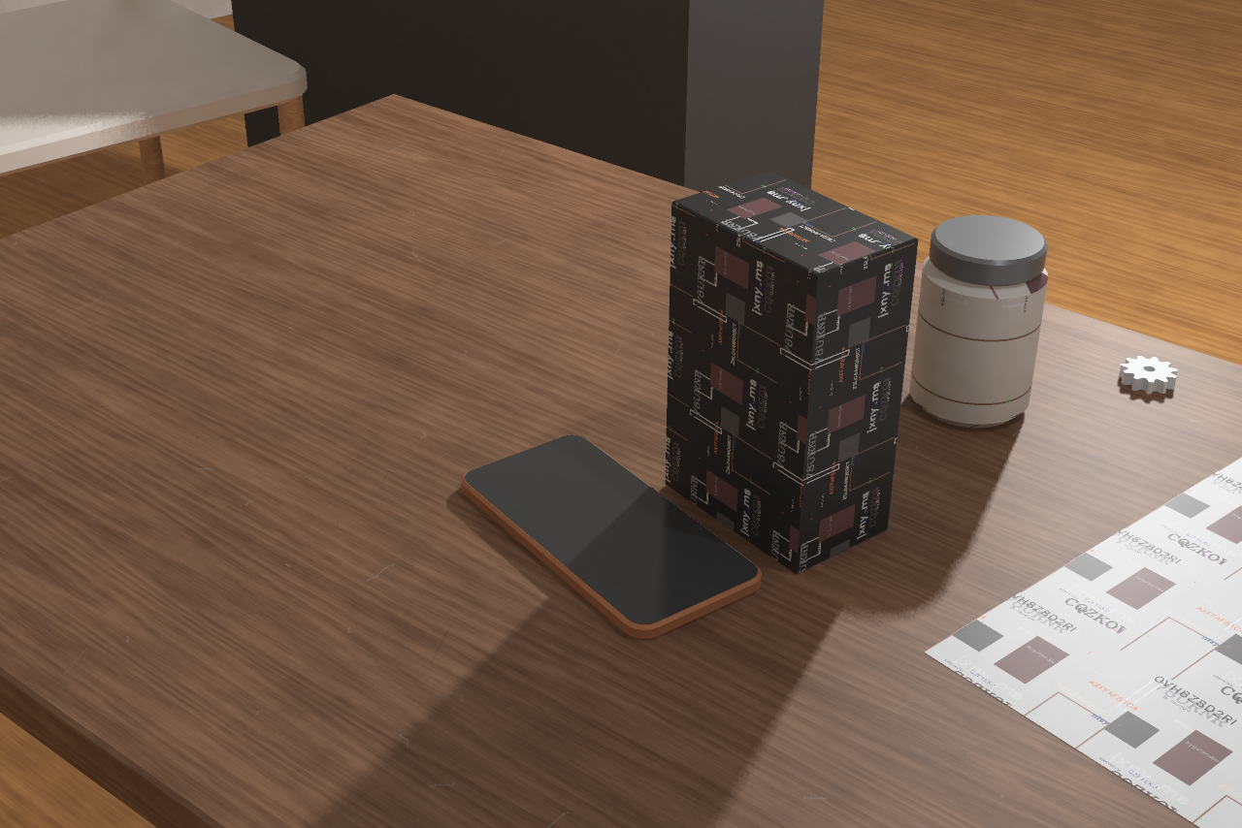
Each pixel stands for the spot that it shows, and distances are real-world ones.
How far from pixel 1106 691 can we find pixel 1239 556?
13.6 centimetres

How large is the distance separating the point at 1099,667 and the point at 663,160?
1.16m

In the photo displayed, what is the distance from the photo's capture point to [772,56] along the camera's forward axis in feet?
6.15

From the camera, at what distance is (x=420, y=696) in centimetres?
72.6

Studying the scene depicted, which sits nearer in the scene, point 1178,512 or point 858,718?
point 858,718

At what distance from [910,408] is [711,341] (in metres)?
0.19

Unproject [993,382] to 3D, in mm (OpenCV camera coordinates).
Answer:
(199, -17, 900)

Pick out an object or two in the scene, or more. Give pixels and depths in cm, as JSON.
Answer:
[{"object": "box", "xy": [786, 365], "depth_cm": 75.8}, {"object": "phone", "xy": [611, 535], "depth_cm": 81.7}]

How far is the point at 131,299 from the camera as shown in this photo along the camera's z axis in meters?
1.05

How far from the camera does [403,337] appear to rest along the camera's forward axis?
3.304ft

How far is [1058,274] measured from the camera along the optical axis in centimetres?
246.5

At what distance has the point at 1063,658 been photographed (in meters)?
0.75

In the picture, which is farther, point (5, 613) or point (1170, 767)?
point (5, 613)

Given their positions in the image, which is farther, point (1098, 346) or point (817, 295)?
point (1098, 346)

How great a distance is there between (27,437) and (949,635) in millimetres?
498

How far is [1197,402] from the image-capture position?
37.28 inches

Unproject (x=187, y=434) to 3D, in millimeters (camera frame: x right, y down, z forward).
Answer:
(-235, 11, 910)

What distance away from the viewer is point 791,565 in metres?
0.80
